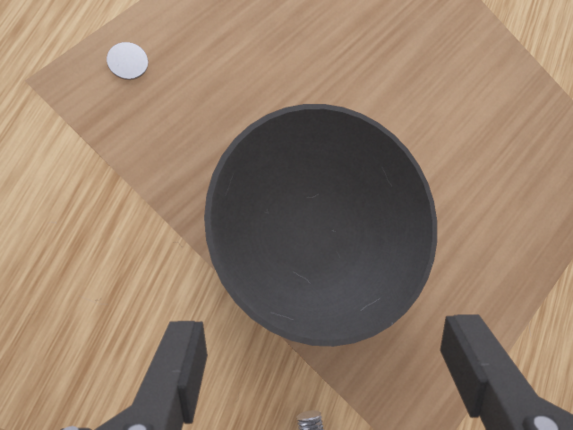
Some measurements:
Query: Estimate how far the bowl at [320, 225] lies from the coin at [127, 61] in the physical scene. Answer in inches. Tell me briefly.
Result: Looks like 5.8 in.
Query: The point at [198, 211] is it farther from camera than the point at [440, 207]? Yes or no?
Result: No.
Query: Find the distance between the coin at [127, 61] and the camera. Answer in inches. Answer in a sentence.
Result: That's 9.9 in.
